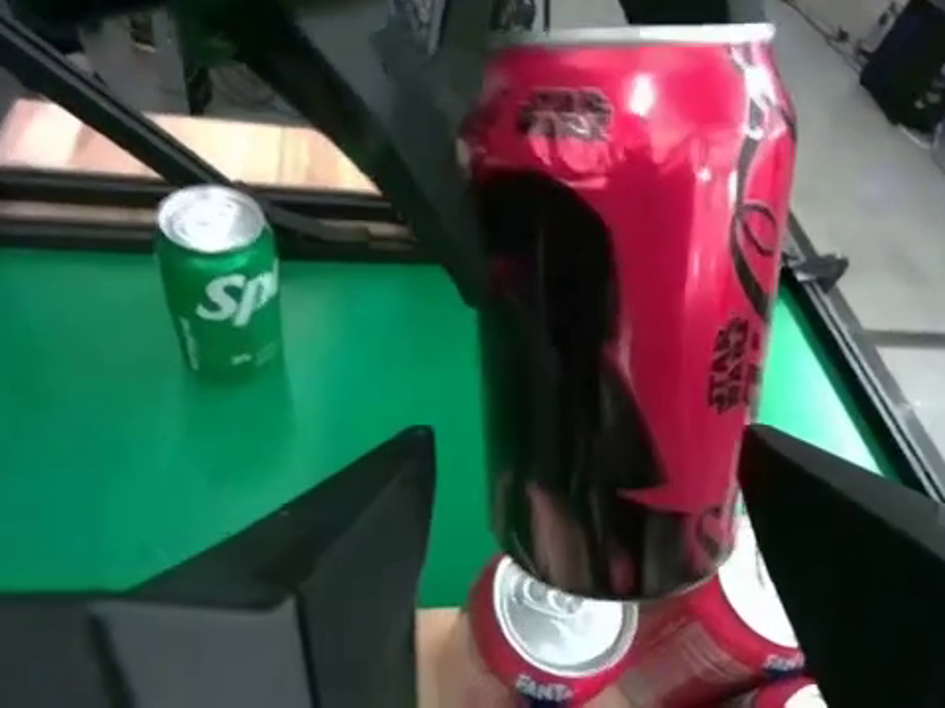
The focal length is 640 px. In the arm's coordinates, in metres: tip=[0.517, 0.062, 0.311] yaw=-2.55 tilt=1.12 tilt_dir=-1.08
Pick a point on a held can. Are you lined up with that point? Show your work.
Held can: pixel (627, 295)
Spot straight below the gripper: (564, 533)
Gap right in the image: about 0.000 m
Gap up in the image: about 0.019 m
Image right, in the arm's axes = (cos(yaw), sin(yaw)) = (cos(-2.55), sin(-2.55)) = (-0.830, -0.558)
Image up, in the arm's axes = (-sin(yaw), cos(yaw)) = (0.558, -0.830)
Move = gap right * image right + gap up * image up = 0.000 * (-0.830, -0.558) + 0.019 * (0.558, -0.830) = (0.011, -0.016) m
Target = tip + move = (0.517, 0.062) + (0.011, -0.016) = (0.528, 0.046) m
Length of the move = sqrt(0.011^2 + (-0.016)^2) = 0.019 m
Lined up (within 0.02 m)? 0.019 < 0.02, so yes
